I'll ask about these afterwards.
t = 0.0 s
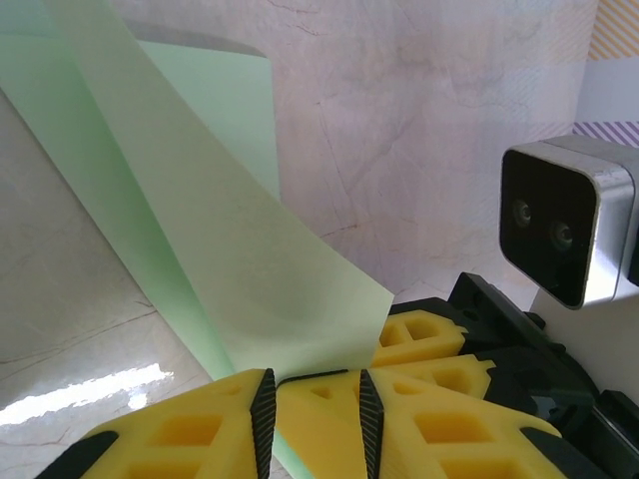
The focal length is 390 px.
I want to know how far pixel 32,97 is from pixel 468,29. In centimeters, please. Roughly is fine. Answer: About 23 cm, straight-line.
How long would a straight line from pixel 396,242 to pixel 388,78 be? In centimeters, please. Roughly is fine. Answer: Roughly 8 cm.
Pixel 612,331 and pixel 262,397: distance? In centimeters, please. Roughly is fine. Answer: Just about 11 cm.
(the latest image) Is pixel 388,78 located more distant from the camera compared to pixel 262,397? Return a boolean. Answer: True
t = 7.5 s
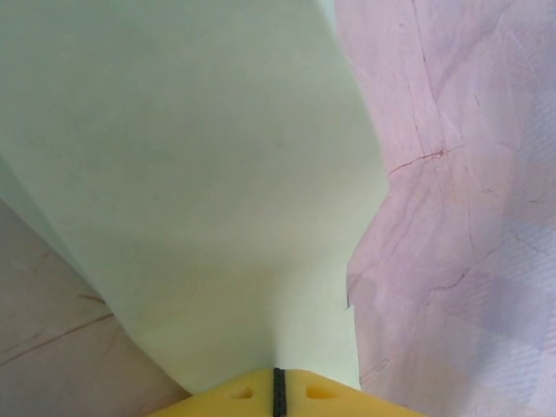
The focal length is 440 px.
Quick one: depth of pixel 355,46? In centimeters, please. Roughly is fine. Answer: 9 cm, roughly.
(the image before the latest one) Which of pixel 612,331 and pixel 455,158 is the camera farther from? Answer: My answer is pixel 455,158.
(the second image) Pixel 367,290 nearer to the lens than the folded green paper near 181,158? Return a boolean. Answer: False
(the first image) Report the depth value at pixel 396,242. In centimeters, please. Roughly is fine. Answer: It's 21 cm away.
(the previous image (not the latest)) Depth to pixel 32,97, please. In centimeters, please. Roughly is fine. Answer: 8 cm from the camera.
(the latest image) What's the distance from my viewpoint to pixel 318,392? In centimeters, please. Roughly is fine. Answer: I'd say 8 cm.
